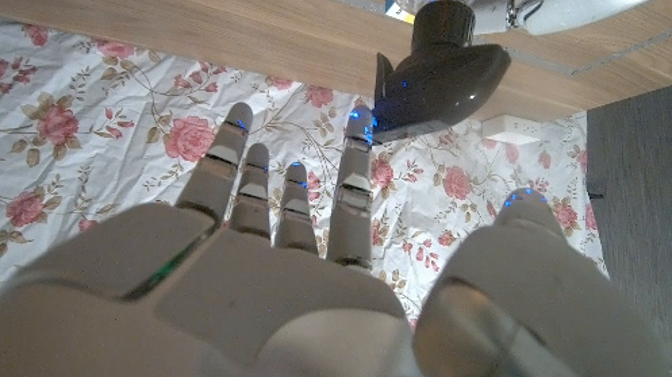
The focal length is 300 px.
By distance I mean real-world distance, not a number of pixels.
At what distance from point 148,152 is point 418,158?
53.6 cm

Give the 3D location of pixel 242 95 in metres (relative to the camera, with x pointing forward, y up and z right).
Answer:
(0.586, 0.168, -0.181)

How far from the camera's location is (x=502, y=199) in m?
0.786

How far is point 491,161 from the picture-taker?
0.807 meters

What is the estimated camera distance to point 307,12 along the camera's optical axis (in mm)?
420

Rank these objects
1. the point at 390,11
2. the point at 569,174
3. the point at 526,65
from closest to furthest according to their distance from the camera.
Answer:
the point at 390,11 → the point at 526,65 → the point at 569,174

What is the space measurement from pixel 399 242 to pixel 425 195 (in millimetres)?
119

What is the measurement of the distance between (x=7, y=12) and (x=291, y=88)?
0.431 metres

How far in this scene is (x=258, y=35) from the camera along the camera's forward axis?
1.562ft

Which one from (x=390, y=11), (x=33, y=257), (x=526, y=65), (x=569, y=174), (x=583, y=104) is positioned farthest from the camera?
(x=569, y=174)

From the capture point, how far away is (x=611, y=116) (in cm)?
157.1

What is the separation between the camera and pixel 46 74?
489 millimetres

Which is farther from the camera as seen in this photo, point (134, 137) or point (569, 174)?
point (569, 174)

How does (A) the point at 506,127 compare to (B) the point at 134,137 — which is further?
(A) the point at 506,127

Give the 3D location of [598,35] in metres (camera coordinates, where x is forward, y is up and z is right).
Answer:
(0.441, 0.212, 0.394)

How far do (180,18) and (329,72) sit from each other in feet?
0.840

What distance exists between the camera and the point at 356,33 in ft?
1.505

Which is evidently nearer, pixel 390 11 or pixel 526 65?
pixel 390 11

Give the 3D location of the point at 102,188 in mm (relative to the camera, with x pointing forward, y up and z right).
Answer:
(498, 1, -379)

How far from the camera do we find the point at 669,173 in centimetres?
137.8

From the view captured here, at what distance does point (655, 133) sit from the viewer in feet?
4.675

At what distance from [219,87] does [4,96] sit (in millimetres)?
308

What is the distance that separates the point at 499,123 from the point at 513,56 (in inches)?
11.77
